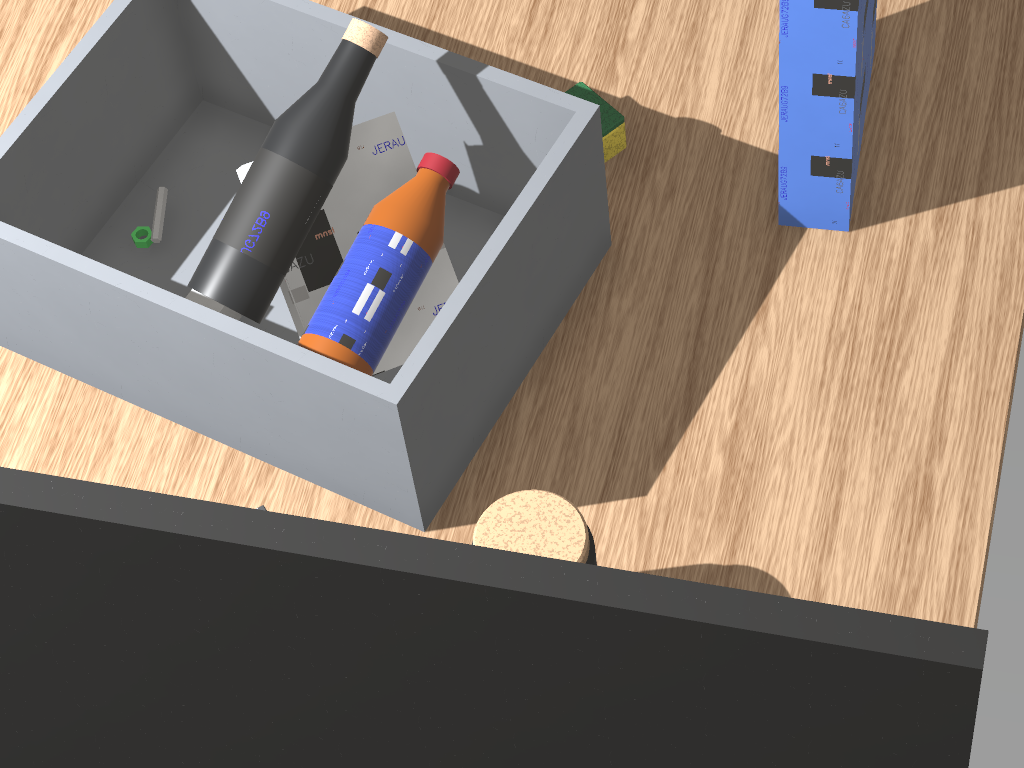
Check whether the distance from the camera to the nut at x=140, y=233 exceeds 1 m. -> yep
Who is nearer to the camera, pixel x=387, y=14 or the bottle at x=288, y=183? -> the bottle at x=288, y=183
How far do you reckon the bottle at x=288, y=183 is from the nut at x=140, y=233? Roughly is fine. -> 0.3 m
distance from camera to pixel x=164, y=337? Roughly is fine. -> 1.8 m
I'd like to know the distance between pixel x=735, y=44 and pixel x=387, y=14. Roughly is fine. -> 0.3 m
distance camera pixel x=142, y=188
Roughly is fine. -> 2.1 m
If you measured from the camera, would pixel x=461, y=360 or pixel x=735, y=44 be closer? -> pixel x=461, y=360
